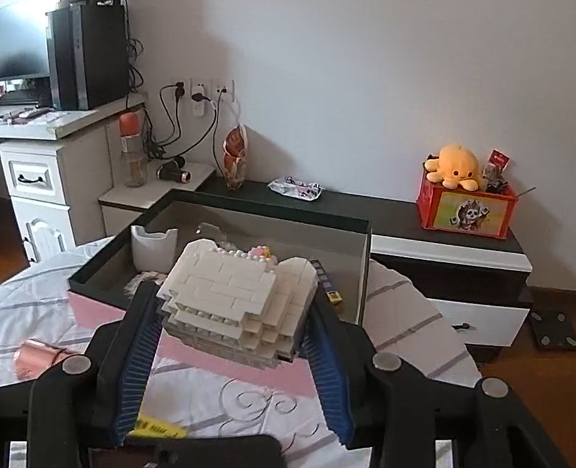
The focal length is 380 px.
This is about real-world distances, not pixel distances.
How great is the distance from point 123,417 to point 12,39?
1.82 m

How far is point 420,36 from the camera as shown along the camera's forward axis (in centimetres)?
112.2

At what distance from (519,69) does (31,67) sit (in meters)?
1.93

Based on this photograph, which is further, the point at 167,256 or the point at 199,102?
the point at 199,102

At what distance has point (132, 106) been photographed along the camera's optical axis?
1.29m

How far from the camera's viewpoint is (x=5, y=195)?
1.81 metres

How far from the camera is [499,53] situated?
1.09 metres

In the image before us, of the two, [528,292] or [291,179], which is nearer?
[528,292]

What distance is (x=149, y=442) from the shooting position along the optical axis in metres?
0.23

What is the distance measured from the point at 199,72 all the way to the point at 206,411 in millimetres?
1288

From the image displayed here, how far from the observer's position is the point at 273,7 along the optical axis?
3.783ft

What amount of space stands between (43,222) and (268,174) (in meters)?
0.85

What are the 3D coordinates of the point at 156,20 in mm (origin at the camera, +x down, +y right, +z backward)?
(-811, -479, -1224)

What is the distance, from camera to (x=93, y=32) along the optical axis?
1017 mm

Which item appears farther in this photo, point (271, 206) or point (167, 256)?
point (271, 206)

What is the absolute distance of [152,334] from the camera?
0.326ft

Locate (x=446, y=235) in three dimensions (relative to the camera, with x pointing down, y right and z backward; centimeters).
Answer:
(1.3, 52.9, -120.1)

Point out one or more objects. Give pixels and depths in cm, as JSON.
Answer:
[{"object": "white brick model", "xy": [235, 299], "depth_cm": 9.8}]
